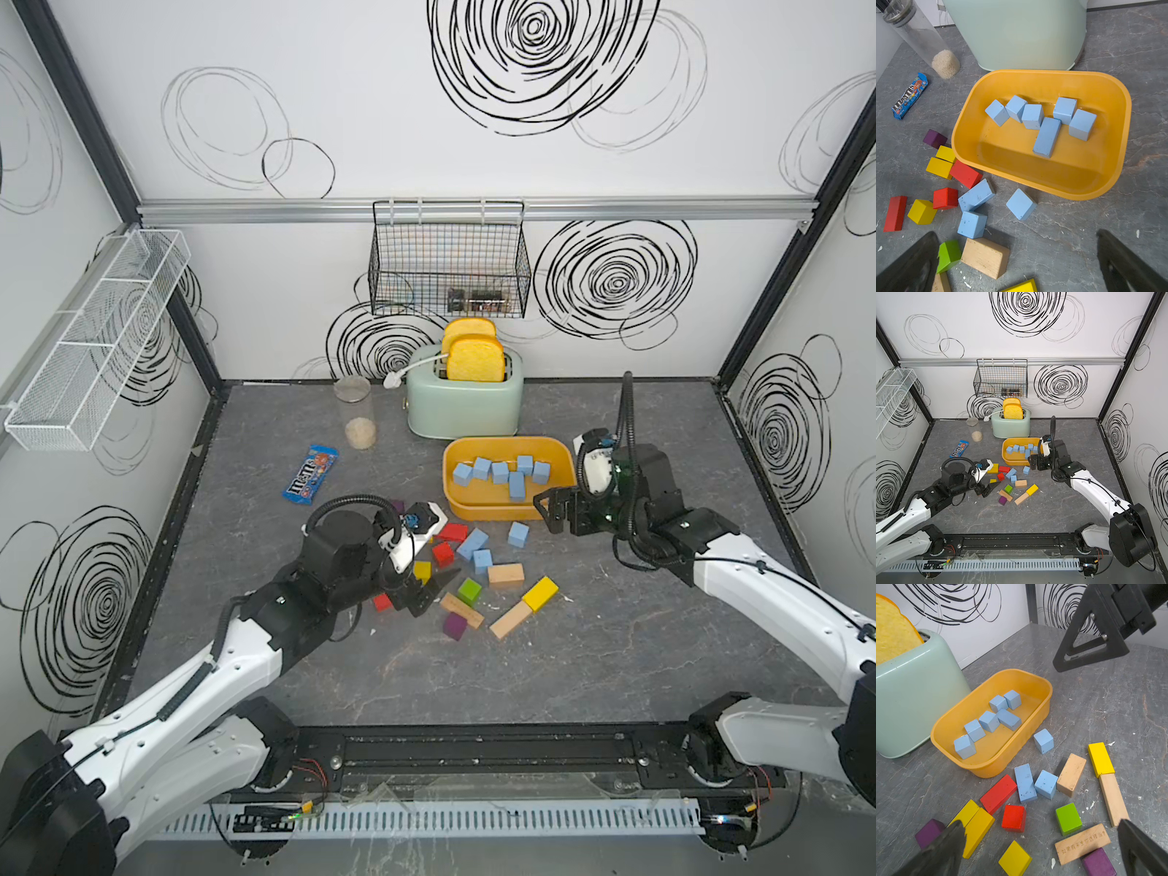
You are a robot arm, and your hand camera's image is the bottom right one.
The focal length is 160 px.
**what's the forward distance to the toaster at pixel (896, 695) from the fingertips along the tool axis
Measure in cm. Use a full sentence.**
Ignoring sideways offset, the toaster at pixel (896, 695) is ahead of the fingertips along the gripper's axis by 22.1 centimetres.

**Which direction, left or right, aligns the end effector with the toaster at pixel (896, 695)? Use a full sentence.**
To center on the toaster at pixel (896, 695), the arm must translate left.

